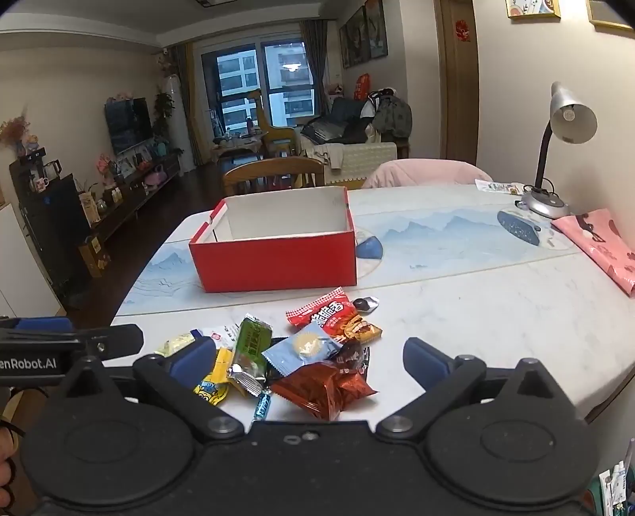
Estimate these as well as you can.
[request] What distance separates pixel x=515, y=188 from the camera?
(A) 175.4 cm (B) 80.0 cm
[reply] B
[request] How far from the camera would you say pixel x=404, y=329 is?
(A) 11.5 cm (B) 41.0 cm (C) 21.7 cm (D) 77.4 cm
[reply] B
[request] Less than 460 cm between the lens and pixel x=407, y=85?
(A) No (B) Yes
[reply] B
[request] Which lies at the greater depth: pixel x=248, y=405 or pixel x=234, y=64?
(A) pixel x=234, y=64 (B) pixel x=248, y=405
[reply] A
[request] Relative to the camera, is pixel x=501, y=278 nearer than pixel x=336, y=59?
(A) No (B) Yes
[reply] B
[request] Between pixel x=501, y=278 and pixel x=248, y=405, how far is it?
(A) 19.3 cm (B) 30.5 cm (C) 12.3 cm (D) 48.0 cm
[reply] D
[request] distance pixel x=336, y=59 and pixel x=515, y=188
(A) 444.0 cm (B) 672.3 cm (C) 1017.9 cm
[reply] A
